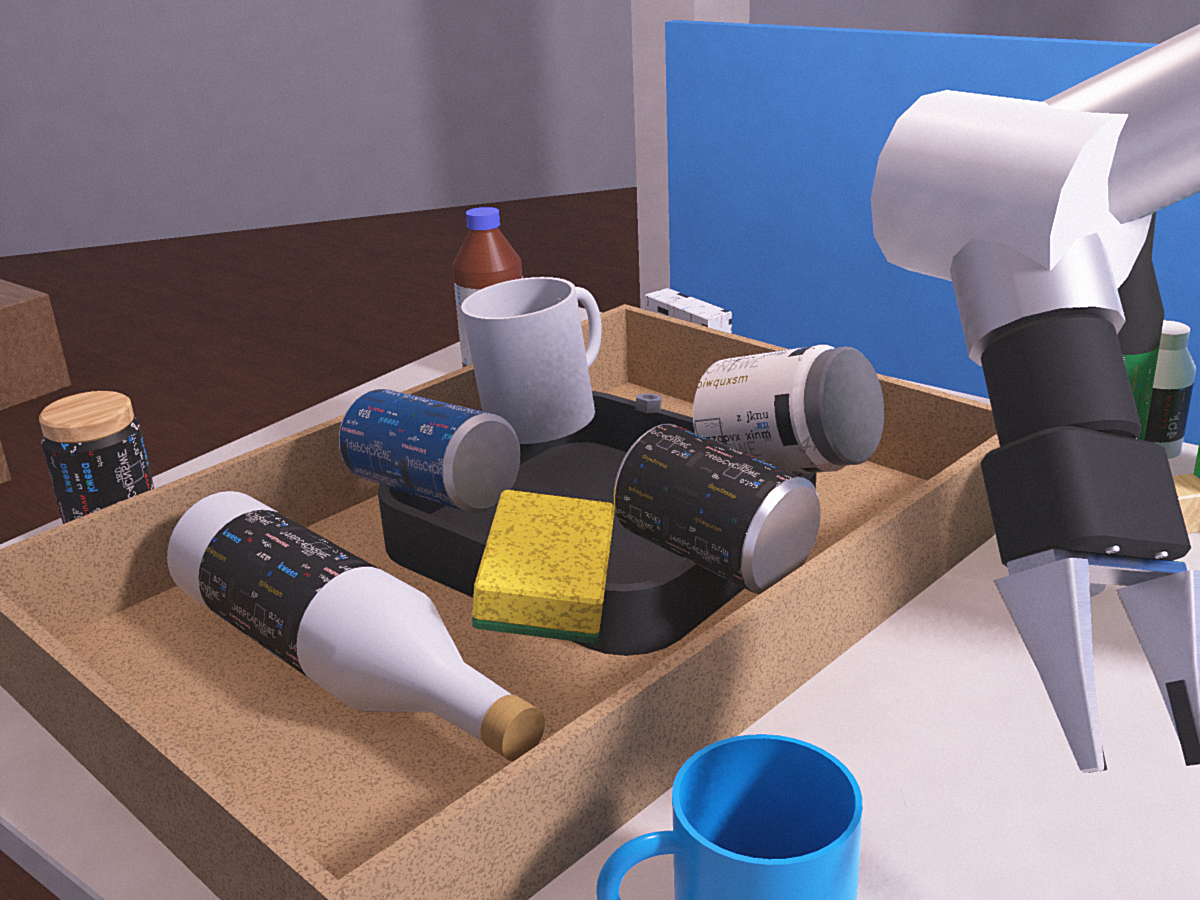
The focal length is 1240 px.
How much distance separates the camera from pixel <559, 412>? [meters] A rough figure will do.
About 0.92 meters
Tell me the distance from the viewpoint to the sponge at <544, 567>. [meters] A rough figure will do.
About 0.71 meters
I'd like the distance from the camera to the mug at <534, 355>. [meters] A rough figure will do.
About 0.89 meters
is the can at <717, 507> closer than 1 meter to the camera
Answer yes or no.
Yes
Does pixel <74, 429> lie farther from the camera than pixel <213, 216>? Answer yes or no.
No
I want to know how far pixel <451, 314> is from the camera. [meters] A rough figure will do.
About 3.28 meters
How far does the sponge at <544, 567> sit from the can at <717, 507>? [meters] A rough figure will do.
About 0.11 meters
